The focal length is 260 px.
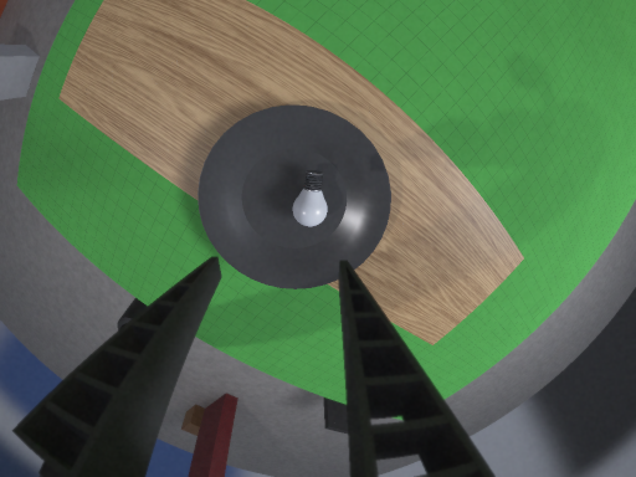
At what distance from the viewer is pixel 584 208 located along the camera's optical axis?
280 mm

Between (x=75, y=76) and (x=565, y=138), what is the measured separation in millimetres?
661

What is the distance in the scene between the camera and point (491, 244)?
30.2 centimetres

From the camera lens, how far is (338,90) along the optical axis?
0.729 ft

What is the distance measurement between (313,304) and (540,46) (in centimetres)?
46.4

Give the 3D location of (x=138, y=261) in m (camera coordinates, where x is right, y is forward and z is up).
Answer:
(-0.245, 0.299, -0.031)

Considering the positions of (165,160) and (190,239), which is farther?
(190,239)

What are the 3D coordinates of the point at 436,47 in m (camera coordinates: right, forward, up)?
(0.121, 0.199, 0.195)

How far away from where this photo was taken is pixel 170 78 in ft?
0.675

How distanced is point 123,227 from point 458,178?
1.367 ft

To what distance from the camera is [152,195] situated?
26.1 cm

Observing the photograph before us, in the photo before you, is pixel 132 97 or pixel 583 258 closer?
pixel 132 97

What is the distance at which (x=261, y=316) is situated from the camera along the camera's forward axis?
341 mm

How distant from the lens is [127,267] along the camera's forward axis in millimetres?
303

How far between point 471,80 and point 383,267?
24.4 cm

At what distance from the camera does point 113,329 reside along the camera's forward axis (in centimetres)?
152.3

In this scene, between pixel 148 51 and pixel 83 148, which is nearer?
pixel 148 51

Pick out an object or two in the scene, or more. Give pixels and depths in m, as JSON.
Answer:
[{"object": "plate", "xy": [268, 186], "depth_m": 0.259}, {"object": "bulb", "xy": [311, 200], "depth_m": 0.237}]
